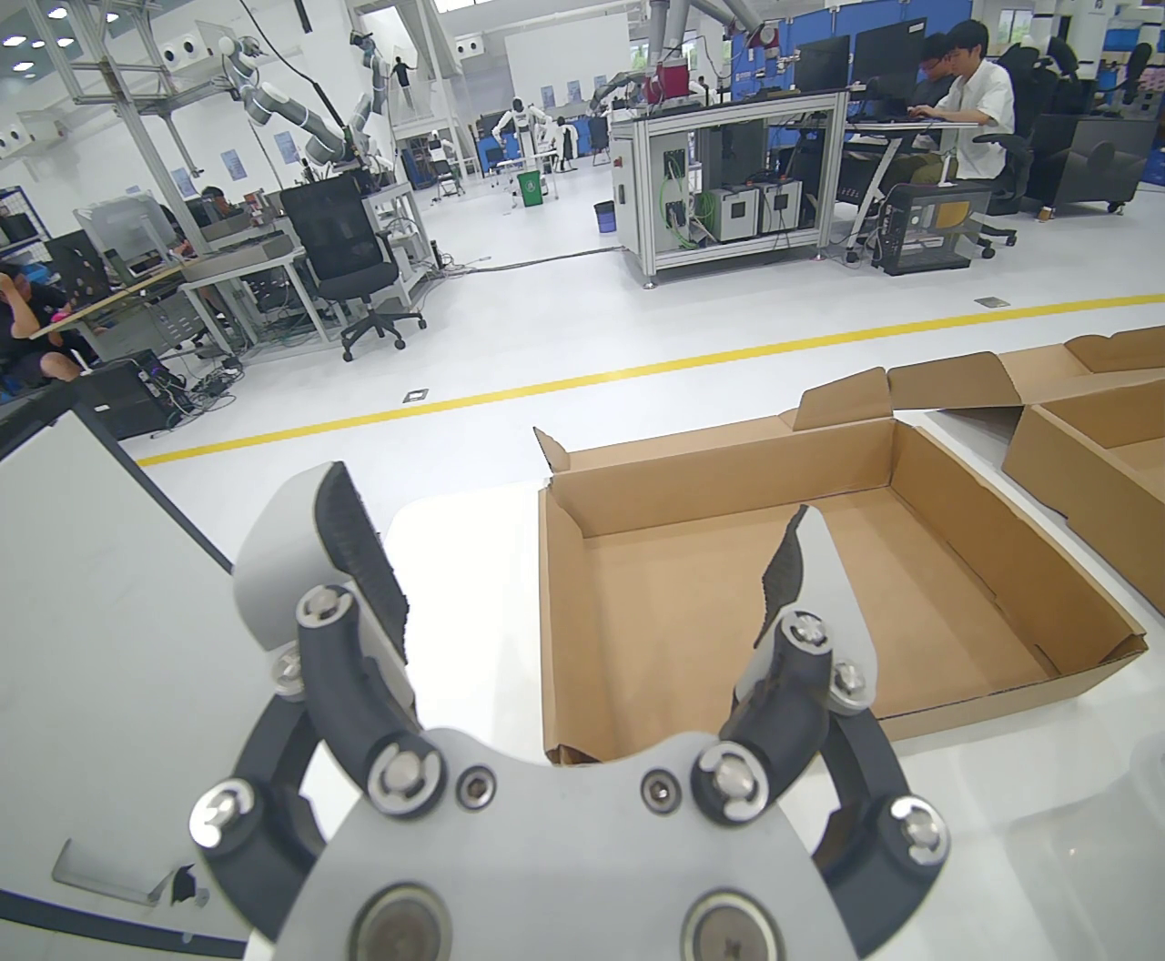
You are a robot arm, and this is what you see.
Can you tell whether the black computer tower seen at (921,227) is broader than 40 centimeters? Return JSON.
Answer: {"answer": true}
